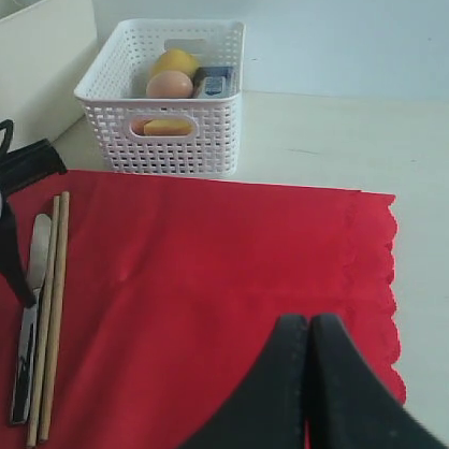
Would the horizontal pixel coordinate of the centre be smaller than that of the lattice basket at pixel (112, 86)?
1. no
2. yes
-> 1
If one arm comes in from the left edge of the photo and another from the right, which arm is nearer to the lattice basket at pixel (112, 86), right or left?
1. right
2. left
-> 2
